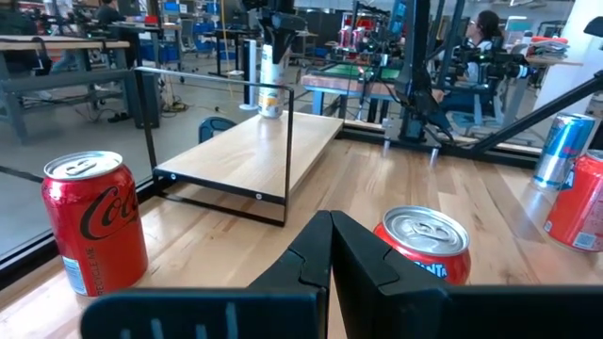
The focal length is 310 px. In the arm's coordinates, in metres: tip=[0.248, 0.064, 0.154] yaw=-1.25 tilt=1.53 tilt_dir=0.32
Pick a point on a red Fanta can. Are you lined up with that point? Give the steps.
Red Fanta can: pixel (575, 220)
Spot straight below the gripper: below the picture
Error right in the picture: about 0.342 m
Error up in the picture: about 0.236 m
Picture right, in the arm's axes = (cos(yaw), sin(yaw)) = (cos(-1.25), sin(-1.25)) = (0.315, -0.949)
Picture up, in the arm's axes = (-sin(yaw), cos(yaw)) = (0.949, 0.315)
Move = error right * picture right + error up * picture up = 0.342 * (0.315, -0.949) + 0.236 * (0.949, 0.315) = (0.332, -0.250) m
New position = tip + move = (0.248, 0.064) + (0.332, -0.250) = (0.580, -0.186) m
Distance to move = sqrt(0.332^2 + (-0.250)^2) = 0.416 m
Lined up (within 0.02 m)? 0.416 >= 0.02, so no
